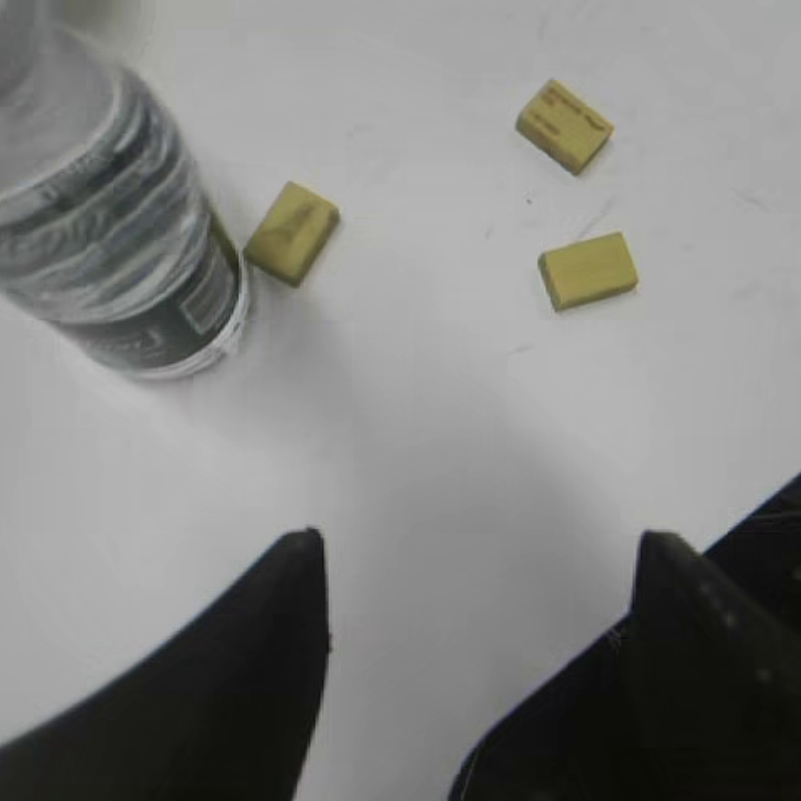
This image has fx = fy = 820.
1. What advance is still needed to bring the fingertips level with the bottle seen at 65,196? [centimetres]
roughly 6.5 centimetres
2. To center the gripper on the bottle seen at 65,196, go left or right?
left
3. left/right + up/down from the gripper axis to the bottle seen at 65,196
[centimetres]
left: 8.1 centimetres; up: 4.9 centimetres
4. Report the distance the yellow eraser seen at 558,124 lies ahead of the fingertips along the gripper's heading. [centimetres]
roughly 21.8 centimetres
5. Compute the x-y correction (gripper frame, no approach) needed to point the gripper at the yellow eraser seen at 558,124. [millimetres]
right: 32 millimetres; up: 51 millimetres
